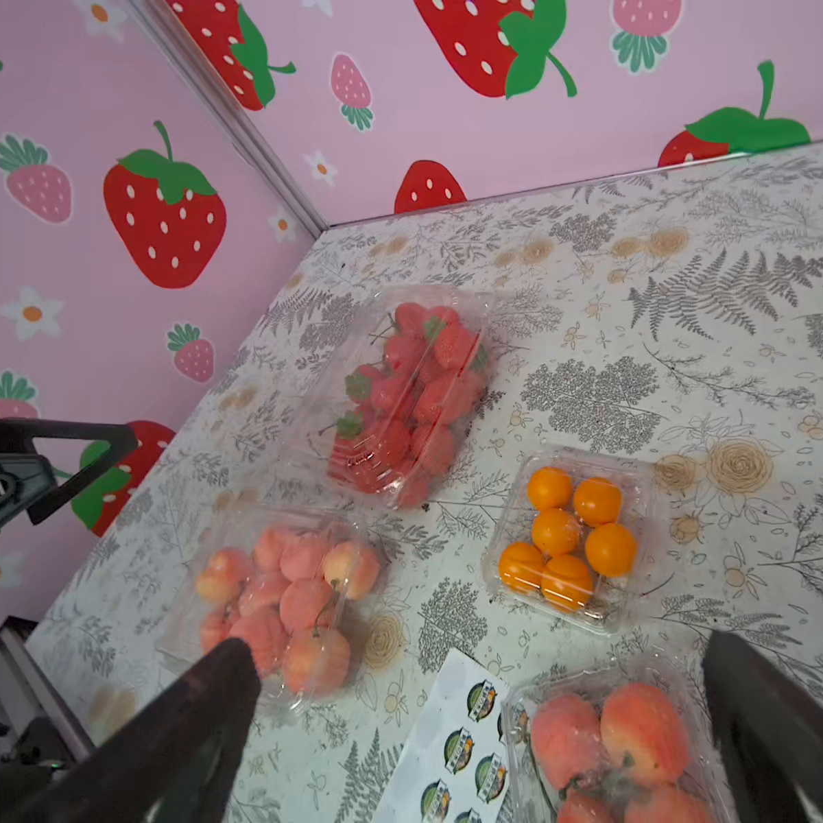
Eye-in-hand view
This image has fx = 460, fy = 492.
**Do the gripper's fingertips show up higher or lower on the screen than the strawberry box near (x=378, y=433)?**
lower

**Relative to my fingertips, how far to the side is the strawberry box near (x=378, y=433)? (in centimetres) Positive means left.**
8.9

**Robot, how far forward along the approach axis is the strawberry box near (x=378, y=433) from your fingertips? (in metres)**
0.285

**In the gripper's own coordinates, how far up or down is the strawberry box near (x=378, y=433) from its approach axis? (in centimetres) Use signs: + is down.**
11.3

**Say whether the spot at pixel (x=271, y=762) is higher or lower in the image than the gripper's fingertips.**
lower

